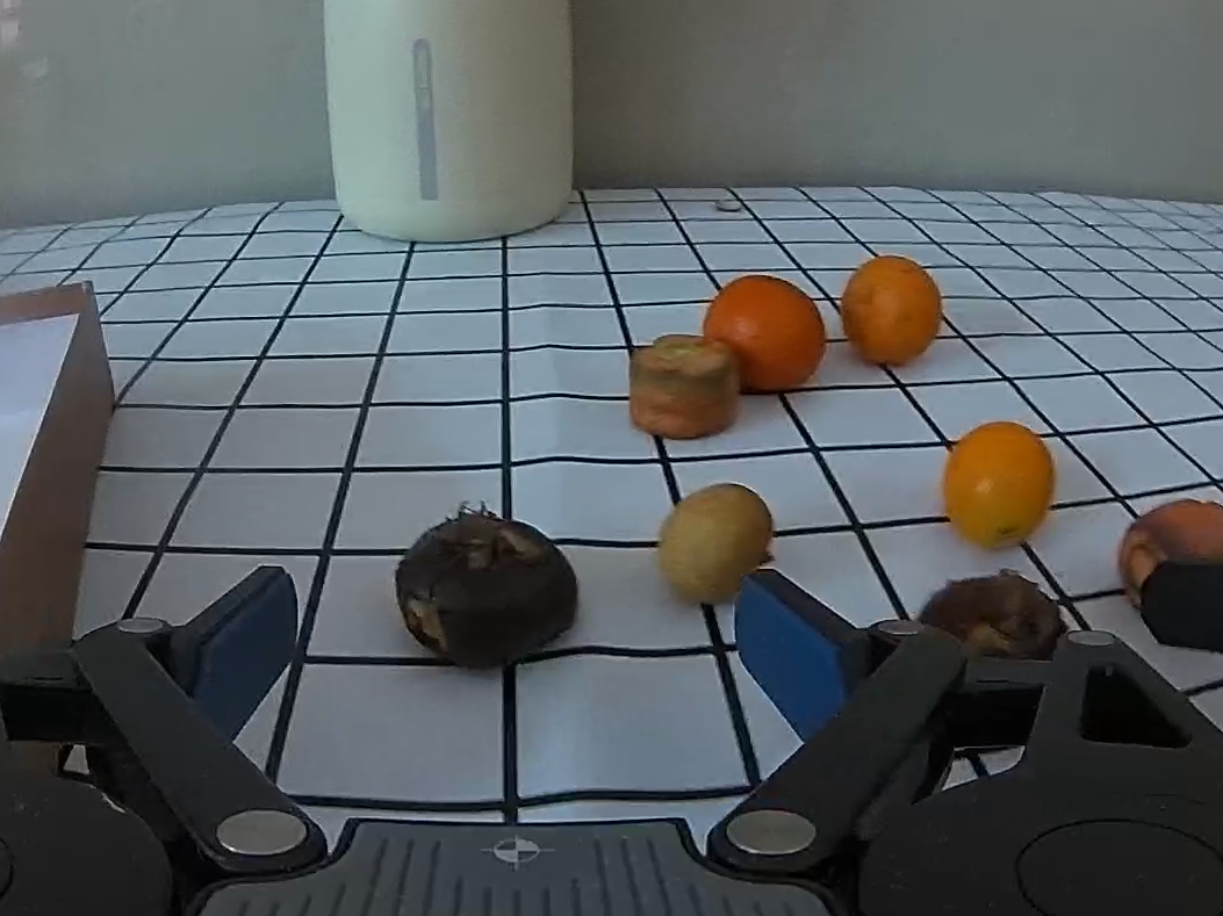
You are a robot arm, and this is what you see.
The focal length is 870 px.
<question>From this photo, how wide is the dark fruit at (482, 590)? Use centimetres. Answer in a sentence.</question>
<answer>Width-wise, the dark fruit at (482, 590) comes in at 3.6 cm.</answer>
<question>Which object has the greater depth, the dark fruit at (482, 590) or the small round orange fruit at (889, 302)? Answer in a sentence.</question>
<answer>Between the dark fruit at (482, 590) and the small round orange fruit at (889, 302), the greater distance from the camera belongs to the small round orange fruit.</answer>
